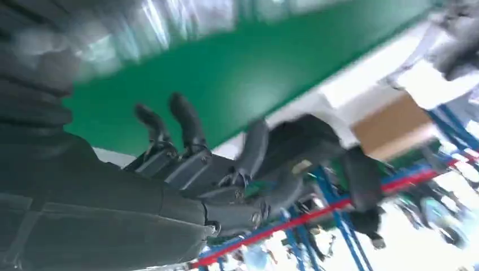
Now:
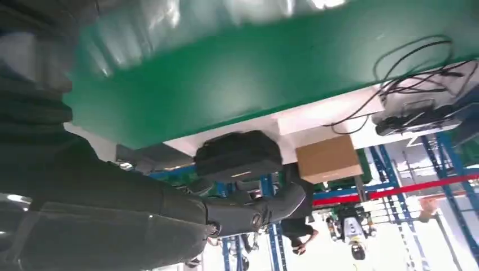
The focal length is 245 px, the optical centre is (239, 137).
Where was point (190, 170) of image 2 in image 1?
hidden
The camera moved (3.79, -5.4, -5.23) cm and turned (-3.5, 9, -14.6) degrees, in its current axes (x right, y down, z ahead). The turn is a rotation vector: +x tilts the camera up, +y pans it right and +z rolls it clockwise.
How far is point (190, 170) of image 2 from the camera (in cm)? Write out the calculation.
In image 1: hidden, so can't triangulate
Estimated depth: about 284.9 cm
